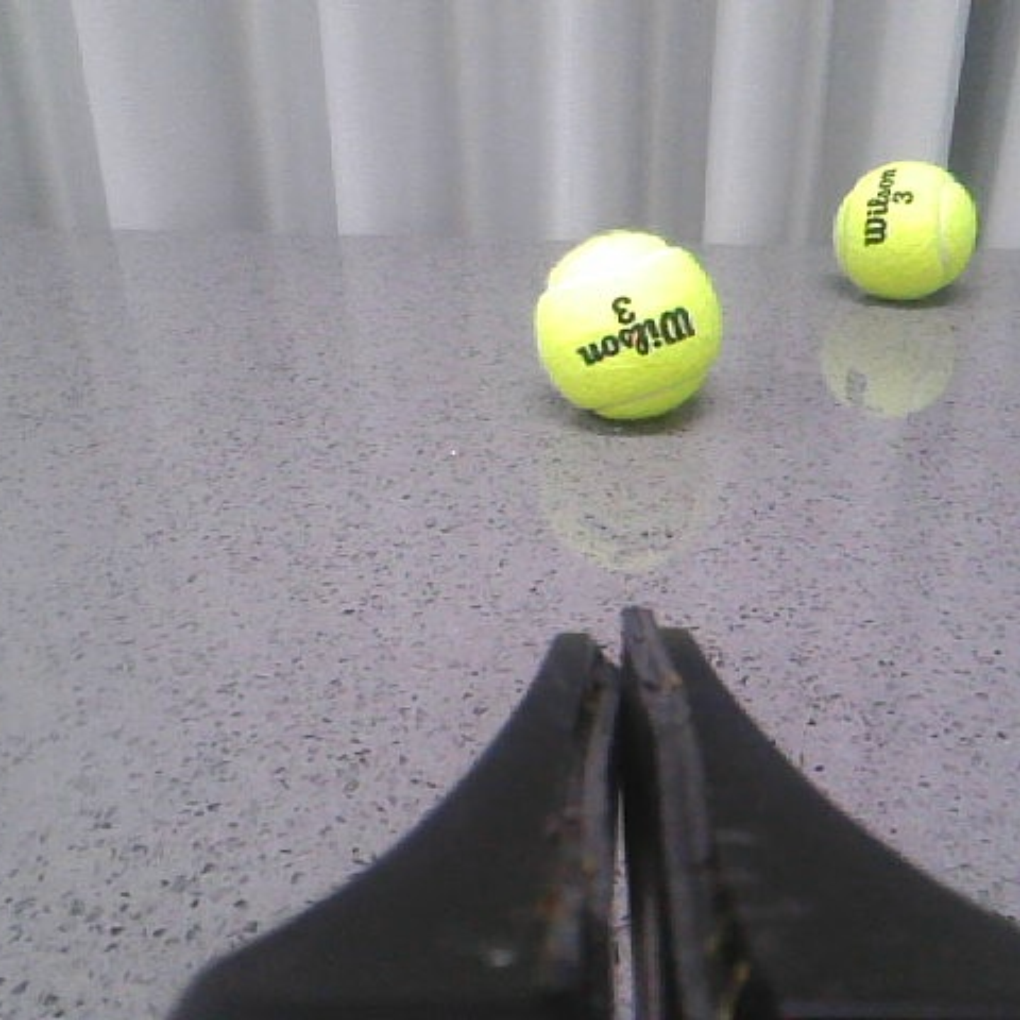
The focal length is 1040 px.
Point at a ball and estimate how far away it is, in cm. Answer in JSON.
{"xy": [625, 317], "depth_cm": 35.6}
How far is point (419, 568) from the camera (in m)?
0.294
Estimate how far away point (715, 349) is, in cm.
37.9
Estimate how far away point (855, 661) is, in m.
0.255
